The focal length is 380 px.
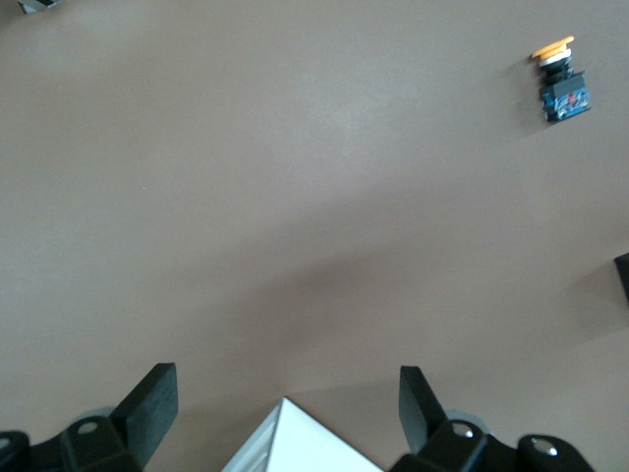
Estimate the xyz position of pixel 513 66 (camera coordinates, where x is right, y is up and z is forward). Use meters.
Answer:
(0.224, 0.195, 0.430)

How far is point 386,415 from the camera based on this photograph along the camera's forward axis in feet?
1.712

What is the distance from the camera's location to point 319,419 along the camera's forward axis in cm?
52.9

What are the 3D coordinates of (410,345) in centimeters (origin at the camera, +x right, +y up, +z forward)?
(12.3, -14.3, 50.1)

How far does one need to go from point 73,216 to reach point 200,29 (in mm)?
287

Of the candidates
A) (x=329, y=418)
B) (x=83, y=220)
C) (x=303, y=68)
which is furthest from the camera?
(x=329, y=418)

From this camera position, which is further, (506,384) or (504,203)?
(506,384)

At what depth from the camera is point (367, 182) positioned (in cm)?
46.4

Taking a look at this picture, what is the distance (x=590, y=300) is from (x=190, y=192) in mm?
523

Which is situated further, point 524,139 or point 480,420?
point 480,420

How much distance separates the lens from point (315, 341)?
50.7 cm

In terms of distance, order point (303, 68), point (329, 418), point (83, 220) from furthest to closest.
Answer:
point (329, 418), point (83, 220), point (303, 68)

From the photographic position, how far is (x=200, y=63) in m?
0.448

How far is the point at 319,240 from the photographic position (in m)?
0.481

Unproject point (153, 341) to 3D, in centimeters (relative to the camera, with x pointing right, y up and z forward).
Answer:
(-22.5, -14.3, 52.0)

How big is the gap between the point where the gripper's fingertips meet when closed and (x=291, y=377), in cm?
37.9

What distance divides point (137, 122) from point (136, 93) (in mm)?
33

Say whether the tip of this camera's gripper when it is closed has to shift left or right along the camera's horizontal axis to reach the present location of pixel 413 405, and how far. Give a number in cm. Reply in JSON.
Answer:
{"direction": "right", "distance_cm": 4.3}

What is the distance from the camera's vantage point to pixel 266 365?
1.699 ft

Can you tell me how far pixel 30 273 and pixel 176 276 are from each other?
204 millimetres

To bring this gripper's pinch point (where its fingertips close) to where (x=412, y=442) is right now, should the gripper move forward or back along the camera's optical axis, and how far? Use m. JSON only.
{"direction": "back", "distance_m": 0.035}

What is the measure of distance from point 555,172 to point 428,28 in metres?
0.226

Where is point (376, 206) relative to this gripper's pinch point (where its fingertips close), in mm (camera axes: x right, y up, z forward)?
(84, 97, 305)

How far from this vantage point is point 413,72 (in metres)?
0.437

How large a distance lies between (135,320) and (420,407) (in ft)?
1.610

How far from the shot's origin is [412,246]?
0.475 m

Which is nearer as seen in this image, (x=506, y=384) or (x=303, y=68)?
(x=303, y=68)
